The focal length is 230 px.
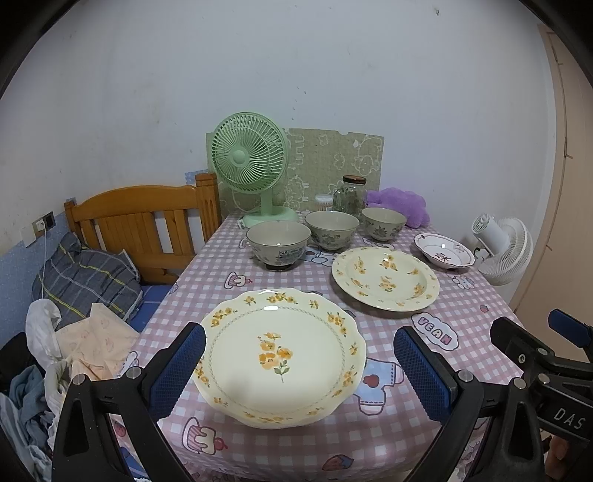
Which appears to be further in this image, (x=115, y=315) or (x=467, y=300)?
(x=115, y=315)

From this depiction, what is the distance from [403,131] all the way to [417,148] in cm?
7.8

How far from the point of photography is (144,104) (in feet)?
1.824

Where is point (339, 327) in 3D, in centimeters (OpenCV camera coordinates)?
(5.5, 9.3, 29.6)

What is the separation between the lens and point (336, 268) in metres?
0.408

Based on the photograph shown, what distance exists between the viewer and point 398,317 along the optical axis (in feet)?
1.123

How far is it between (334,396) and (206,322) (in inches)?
7.44

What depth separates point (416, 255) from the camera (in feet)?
1.710

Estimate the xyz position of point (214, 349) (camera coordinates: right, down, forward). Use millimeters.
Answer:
(-109, 117, 264)

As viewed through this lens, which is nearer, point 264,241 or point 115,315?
point 264,241

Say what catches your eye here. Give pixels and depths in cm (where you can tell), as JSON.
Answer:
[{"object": "scalloped yellow-flower plate", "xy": [279, 356], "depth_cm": 27.3}, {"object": "bed", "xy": [93, 282]}]

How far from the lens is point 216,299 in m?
0.375

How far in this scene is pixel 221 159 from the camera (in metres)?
0.506

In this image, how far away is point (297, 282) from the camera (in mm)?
423

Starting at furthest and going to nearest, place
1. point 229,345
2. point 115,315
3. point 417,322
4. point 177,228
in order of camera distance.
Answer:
point 177,228 > point 115,315 > point 417,322 > point 229,345

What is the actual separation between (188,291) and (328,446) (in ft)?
1.121

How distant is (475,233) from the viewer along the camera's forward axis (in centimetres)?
64.2

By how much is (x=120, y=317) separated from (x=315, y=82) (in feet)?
3.467
